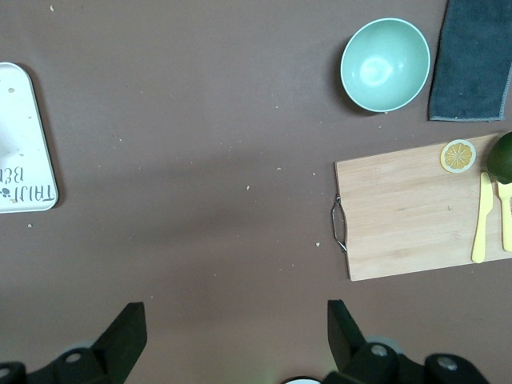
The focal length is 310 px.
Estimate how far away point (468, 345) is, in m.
0.629
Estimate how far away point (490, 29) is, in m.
0.492
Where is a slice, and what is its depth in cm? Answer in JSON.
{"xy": [459, 152], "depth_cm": 52.8}
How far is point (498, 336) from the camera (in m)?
0.621
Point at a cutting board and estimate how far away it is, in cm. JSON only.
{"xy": [411, 211], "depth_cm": 56.0}
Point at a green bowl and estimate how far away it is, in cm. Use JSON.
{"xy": [385, 70], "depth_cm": 50.4}
